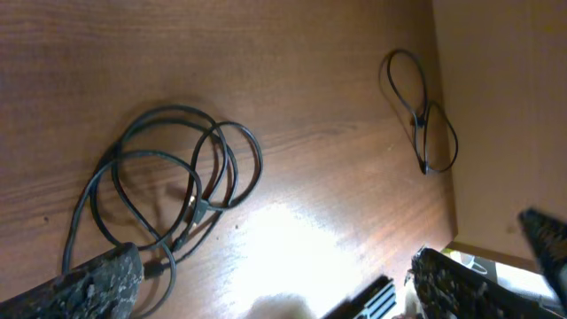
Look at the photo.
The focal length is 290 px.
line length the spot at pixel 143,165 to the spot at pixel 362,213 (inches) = 16
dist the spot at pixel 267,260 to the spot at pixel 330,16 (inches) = 17
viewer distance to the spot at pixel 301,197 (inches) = 18
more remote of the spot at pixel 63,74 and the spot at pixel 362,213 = spot at pixel 362,213
